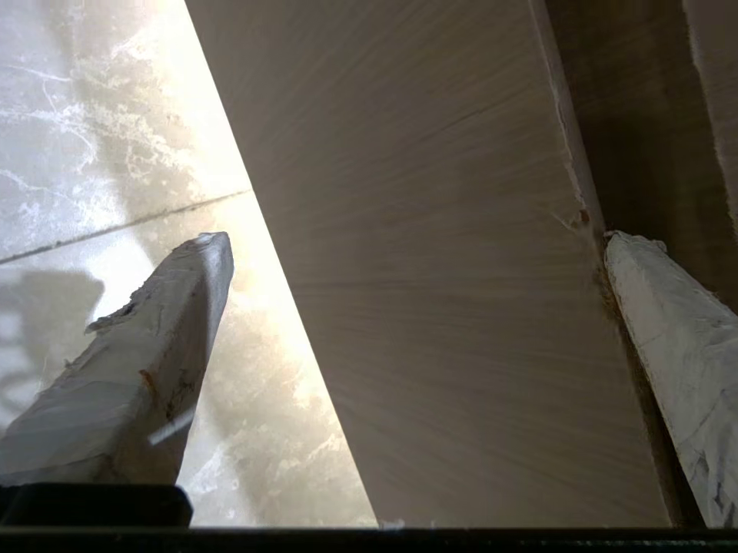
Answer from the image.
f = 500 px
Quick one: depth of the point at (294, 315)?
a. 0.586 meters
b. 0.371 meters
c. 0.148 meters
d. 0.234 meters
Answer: a.
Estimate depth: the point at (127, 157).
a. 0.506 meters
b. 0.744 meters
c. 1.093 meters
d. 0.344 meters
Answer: a.
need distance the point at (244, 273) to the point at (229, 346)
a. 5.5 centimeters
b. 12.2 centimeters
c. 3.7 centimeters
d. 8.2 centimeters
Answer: d.
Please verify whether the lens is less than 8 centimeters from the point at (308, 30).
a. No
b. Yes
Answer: a.
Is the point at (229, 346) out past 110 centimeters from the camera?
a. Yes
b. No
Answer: b.
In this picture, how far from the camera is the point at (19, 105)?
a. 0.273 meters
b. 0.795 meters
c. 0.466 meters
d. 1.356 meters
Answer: c.
